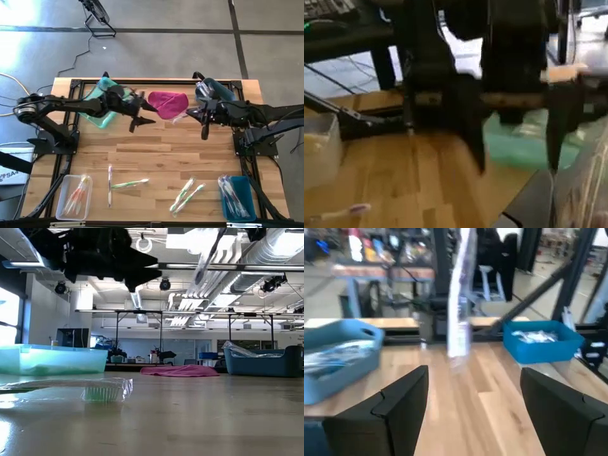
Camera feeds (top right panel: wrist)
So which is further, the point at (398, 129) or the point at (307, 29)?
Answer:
point at (307, 29)
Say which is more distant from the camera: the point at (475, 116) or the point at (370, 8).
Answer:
point at (370, 8)
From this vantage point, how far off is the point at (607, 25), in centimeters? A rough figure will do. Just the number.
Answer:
325
